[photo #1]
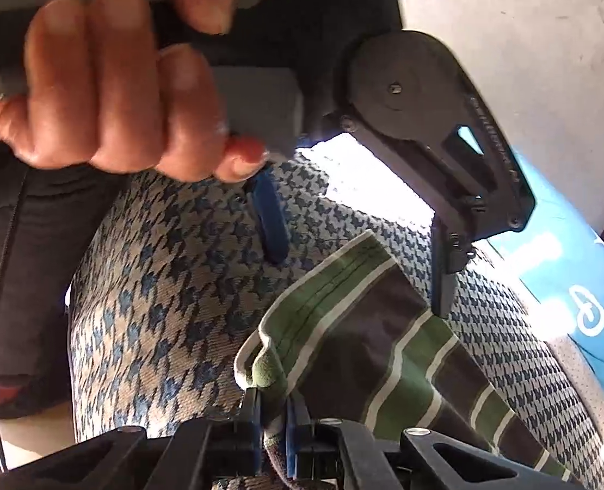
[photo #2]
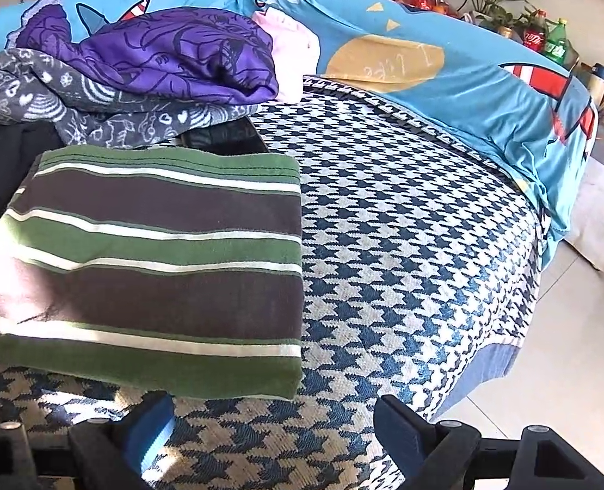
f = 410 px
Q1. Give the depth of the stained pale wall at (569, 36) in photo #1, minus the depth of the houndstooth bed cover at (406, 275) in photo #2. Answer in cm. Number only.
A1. 58.6

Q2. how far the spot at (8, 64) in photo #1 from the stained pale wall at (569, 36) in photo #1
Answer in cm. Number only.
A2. 130.5

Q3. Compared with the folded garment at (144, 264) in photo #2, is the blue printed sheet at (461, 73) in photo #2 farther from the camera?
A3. Yes.

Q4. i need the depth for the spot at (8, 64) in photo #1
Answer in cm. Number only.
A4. 8.9

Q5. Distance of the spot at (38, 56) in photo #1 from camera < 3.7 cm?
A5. No.

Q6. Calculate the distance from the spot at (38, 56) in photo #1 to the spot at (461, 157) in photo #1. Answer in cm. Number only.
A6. 15.2

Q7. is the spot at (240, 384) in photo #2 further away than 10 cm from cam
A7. Yes.

